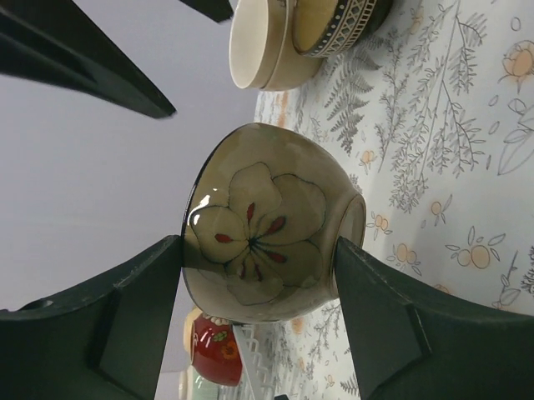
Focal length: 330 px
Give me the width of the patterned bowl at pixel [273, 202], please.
6.5 centimetres
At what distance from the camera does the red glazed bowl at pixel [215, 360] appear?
42.2 centimetres
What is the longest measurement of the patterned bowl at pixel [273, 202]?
9.4 centimetres
